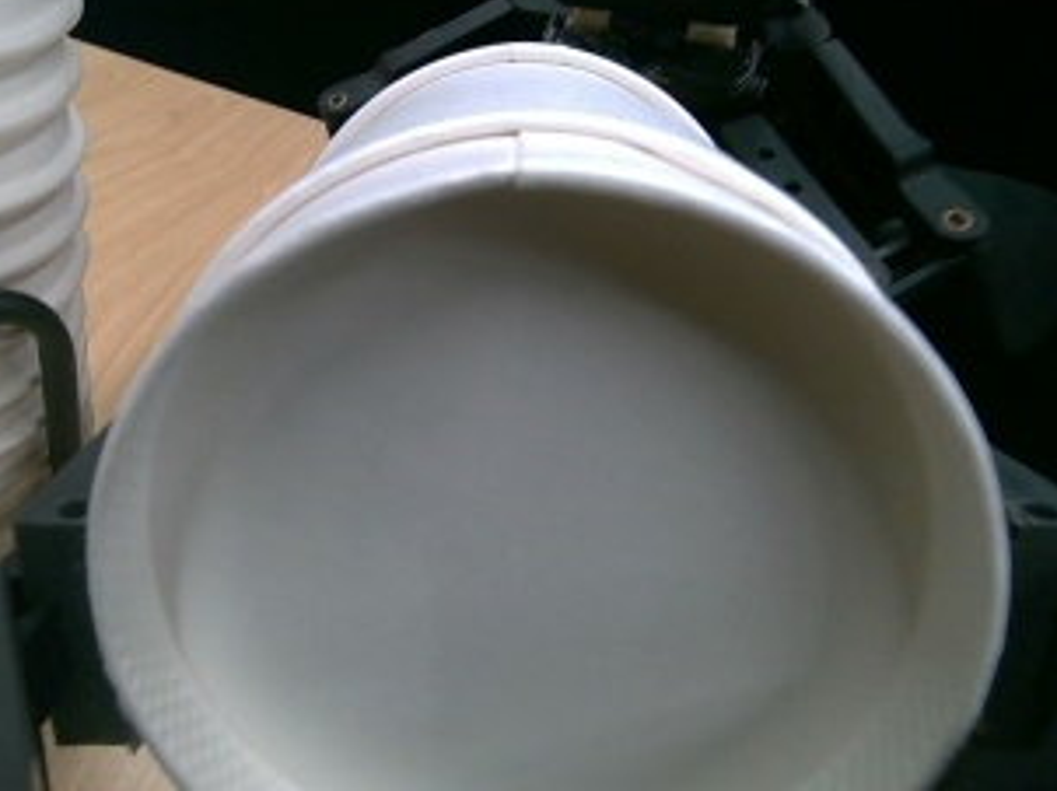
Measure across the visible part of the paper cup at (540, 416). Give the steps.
Real size ≈ 6.8 cm
Endpoints: (120, 416), (974, 416)
Apparent size = 974 - 120 = 854 px
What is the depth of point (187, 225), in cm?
39.5
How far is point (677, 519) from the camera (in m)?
0.07
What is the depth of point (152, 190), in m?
0.41
